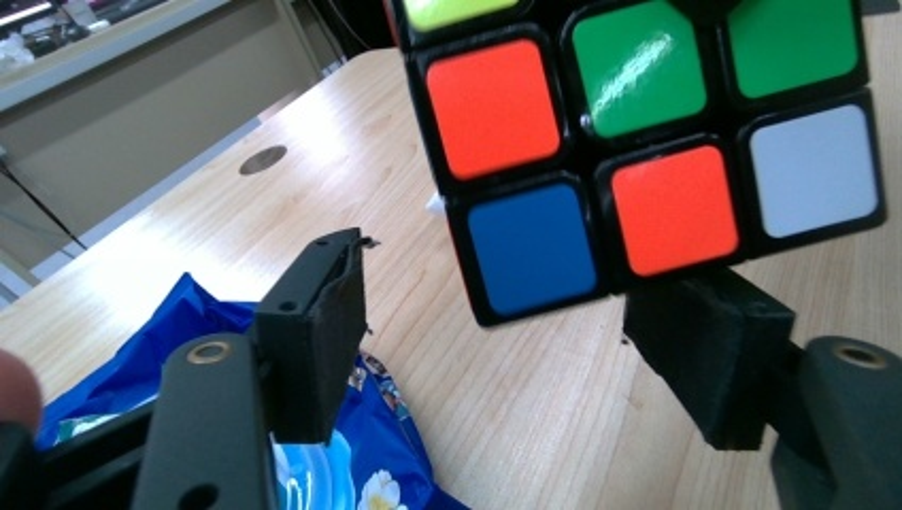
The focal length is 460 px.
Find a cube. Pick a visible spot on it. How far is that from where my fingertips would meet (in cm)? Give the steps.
Where the fingertips would meet: pixel (492, 281), depth ≈ 11.2 cm
Cube: pixel (639, 137), depth ≈ 7.0 cm
Forward = object depth - fingertip depth = 7.0 - 11.2 = -4.2 cm
Right of the fingertips ≈ 1.8 cm
Down from the fingertips ≈ -2.4 cm
Straight-line distance = √(forward² + right² + down²) = √((-4.2)² + 1.8² + (-2.4)²) = 5.2 cm
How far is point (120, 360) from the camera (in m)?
0.222
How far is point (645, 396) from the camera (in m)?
0.163
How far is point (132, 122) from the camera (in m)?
1.356
